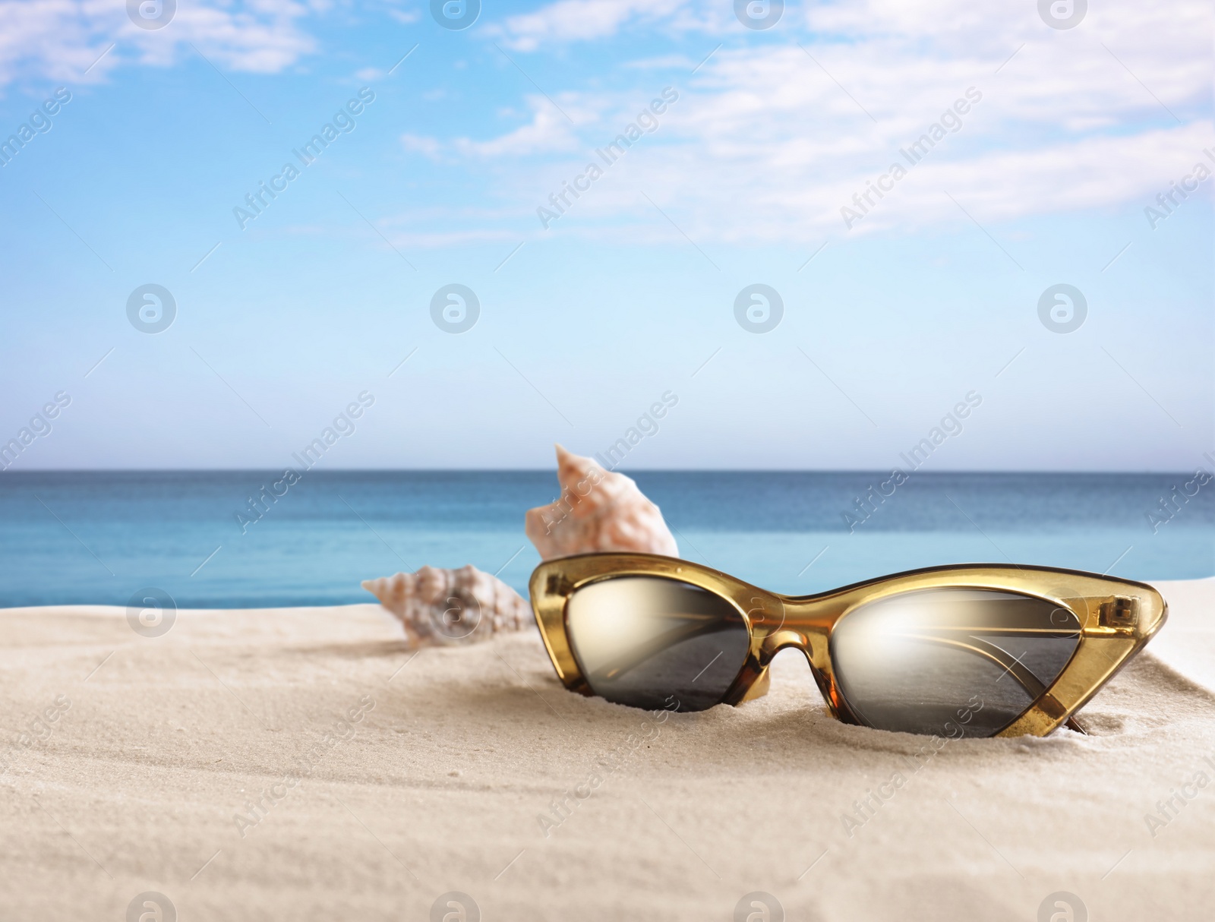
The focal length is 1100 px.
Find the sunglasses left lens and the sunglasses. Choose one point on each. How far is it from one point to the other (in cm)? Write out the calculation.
Sunglasses left lens: pixel (655, 642), depth ≈ 26.0 cm
Sunglasses: pixel (847, 642), depth ≈ 23.8 cm
Gap across the image ≈ 4.1 cm
Depth gap = 26.0 - 23.8 = 2.2 cm
Straight-line distance = √(gap across the image² + depth gap²) = √(4.1² + 2.2²) = 4.7 cm
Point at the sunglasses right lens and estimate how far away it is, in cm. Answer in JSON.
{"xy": [951, 658], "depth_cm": 23.2}
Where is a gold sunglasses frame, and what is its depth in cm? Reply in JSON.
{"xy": [822, 611], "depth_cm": 23.8}
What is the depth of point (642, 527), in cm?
35.0
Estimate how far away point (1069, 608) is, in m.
0.221
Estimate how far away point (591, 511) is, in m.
0.352
